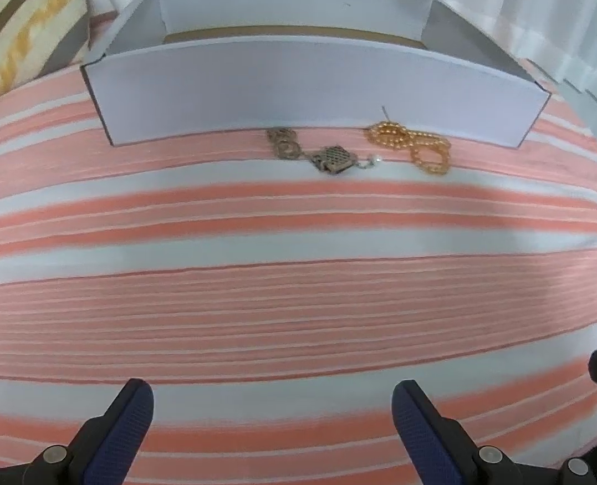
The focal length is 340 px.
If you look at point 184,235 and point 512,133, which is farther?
point 512,133

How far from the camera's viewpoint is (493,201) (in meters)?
0.307

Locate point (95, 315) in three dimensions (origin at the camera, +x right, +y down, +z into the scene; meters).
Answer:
(-0.140, 0.047, 0.203)

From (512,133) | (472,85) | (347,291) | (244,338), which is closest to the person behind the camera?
(244,338)

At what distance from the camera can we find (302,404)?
18.6cm

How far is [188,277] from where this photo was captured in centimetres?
22.7

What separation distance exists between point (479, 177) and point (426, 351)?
21.0cm

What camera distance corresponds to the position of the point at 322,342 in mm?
210

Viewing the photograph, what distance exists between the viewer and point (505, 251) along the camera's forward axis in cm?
27.2

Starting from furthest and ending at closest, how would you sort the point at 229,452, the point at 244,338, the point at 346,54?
the point at 346,54 > the point at 244,338 > the point at 229,452

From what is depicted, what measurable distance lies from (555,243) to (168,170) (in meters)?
0.390

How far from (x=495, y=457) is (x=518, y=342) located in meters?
0.203

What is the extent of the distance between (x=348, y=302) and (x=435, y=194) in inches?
5.72

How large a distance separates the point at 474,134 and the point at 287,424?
0.365m

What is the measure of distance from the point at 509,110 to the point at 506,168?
0.069 meters

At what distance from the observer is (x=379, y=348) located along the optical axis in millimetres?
211

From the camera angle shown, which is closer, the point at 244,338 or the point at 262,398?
the point at 262,398

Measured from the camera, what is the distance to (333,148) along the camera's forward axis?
29.9 centimetres

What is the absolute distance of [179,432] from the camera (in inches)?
6.62

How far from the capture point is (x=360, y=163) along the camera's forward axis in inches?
12.10

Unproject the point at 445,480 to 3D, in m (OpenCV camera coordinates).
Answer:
(0.038, 0.056, 0.063)

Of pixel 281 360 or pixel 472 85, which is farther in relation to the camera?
pixel 472 85

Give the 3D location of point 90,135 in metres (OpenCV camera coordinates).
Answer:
(-0.220, -0.125, 0.310)
